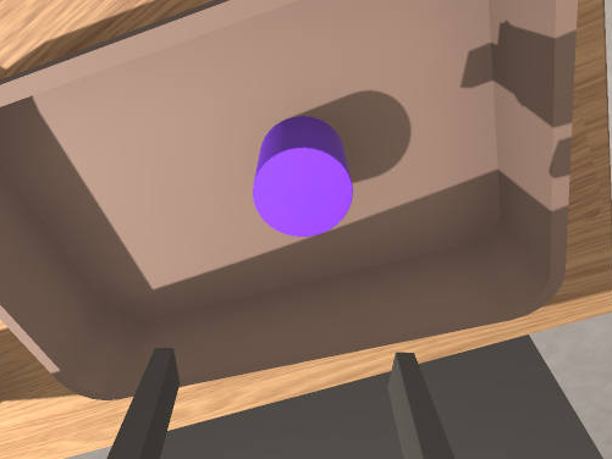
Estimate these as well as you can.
Input: camera distance: the bin located at 175,137 less than the cylinder located at 302,177?
(A) No
(B) Yes
Output: (A) No
Input: When you look at this picture and think about how far things are from the camera, which would you say is nearer, the spot at pixel 341,358 or the spot at pixel 347,106?
(A) the spot at pixel 341,358
(B) the spot at pixel 347,106
Output: (B) the spot at pixel 347,106
Input: How far away does the spot at pixel 357,20 sit from the point where this was shot?
(A) 0.21 metres
(B) 0.35 metres
(C) 0.59 metres
Output: (A) 0.21 metres
Input: Which one is closer to the lens, the spot at pixel 303,382 or the spot at pixel 91,164, in this image?
(A) the spot at pixel 303,382
(B) the spot at pixel 91,164
Output: (B) the spot at pixel 91,164
